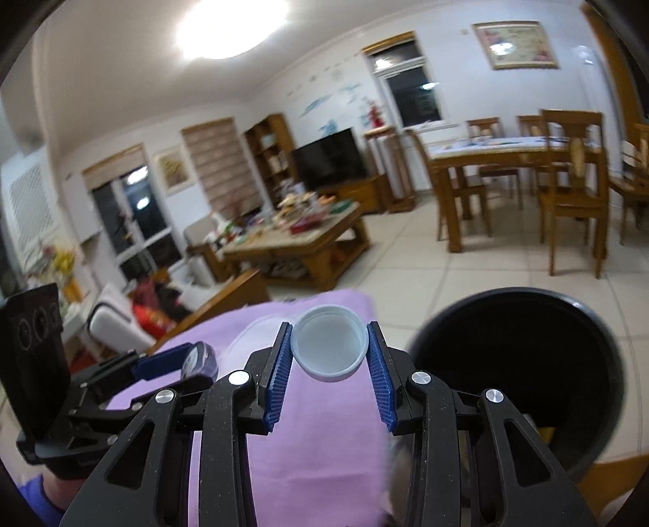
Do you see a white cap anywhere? yep
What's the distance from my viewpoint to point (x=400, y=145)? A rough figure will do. 299 cm
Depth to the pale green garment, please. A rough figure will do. not found
